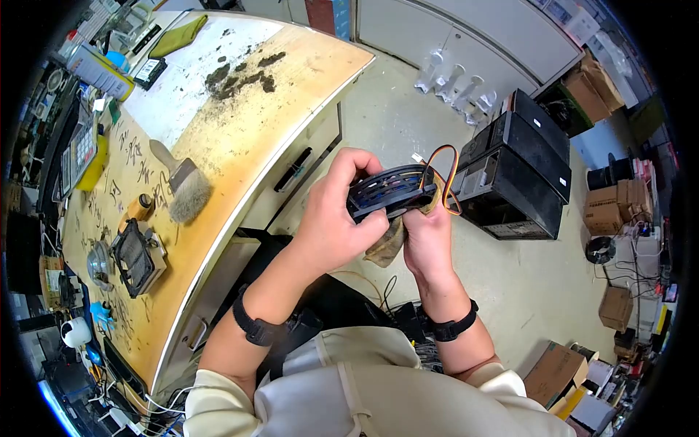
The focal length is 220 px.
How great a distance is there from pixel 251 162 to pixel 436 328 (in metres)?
0.313

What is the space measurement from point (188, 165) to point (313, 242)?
206mm

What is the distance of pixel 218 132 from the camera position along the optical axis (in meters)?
0.250

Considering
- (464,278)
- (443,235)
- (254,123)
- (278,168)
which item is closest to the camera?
(443,235)

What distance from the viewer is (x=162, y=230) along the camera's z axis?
246 mm

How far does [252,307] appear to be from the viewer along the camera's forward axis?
8.17 inches

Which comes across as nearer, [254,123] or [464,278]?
[254,123]

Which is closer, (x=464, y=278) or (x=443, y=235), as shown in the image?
(x=443, y=235)

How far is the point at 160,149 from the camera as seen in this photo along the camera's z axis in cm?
24.4

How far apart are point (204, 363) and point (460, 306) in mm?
336

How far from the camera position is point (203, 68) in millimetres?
253

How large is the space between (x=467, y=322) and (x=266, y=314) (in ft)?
0.812

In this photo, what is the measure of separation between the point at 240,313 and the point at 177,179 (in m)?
0.188

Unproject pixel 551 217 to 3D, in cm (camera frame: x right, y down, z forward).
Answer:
(76.0, -3.7, 54.9)

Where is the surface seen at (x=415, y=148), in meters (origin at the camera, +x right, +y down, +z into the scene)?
(0.342, -0.375, 0.974)

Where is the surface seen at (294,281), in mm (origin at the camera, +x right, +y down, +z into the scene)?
(-48, 52, 213)

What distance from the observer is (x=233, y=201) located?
0.245 meters

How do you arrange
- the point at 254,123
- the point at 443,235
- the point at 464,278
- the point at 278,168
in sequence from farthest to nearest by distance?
the point at 464,278, the point at 278,168, the point at 254,123, the point at 443,235

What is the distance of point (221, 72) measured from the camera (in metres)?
0.250

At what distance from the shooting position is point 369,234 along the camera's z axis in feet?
0.597

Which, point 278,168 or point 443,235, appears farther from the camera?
point 278,168

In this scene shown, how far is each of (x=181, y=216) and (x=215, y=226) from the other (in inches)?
1.84

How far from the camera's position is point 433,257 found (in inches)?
8.70
